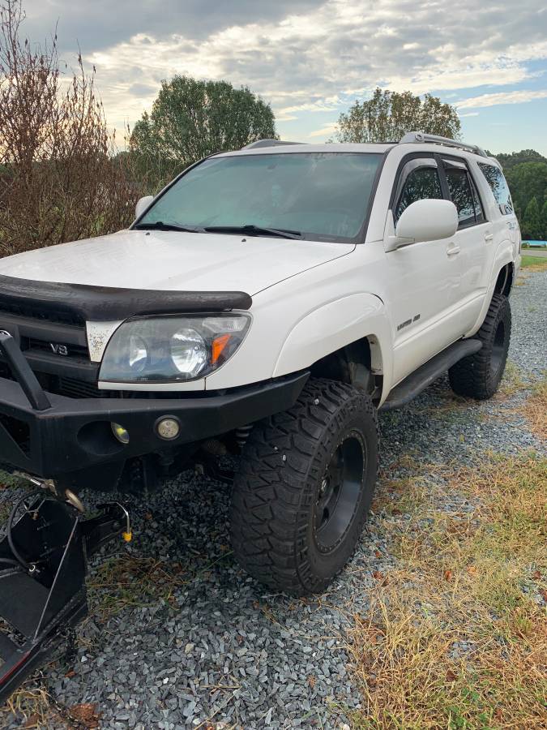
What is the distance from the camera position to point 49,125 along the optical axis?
16.6 ft

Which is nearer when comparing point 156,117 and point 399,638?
point 399,638

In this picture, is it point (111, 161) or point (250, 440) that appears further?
point (111, 161)

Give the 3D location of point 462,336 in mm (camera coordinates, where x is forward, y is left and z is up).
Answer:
(4004, -1353, 206)

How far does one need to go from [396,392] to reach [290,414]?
1104 mm

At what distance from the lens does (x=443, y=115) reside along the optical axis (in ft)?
114

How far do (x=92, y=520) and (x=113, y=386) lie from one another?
595mm

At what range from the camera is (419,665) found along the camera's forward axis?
1.94m

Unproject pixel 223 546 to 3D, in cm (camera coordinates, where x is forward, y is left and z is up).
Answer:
(259, 23, -84)

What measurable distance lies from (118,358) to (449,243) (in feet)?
7.78

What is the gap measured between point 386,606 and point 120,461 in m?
1.23

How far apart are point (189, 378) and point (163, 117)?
1338 inches

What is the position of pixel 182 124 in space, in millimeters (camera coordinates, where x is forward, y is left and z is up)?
(31984, 5196, 13755)

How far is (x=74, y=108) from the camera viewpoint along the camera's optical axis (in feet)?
17.2

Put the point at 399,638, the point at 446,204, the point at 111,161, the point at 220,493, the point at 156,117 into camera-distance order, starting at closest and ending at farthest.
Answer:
the point at 399,638 < the point at 446,204 < the point at 220,493 < the point at 111,161 < the point at 156,117

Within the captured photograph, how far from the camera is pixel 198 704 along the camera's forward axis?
71.3 inches

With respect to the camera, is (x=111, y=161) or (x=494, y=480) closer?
(x=494, y=480)

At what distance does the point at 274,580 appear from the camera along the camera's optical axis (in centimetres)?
211

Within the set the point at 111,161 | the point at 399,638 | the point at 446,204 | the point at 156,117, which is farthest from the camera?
the point at 156,117

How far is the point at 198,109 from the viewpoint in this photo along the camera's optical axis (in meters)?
32.9

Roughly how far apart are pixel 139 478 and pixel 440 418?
284 cm

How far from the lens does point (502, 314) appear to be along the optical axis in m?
4.52

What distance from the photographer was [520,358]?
19.5 feet
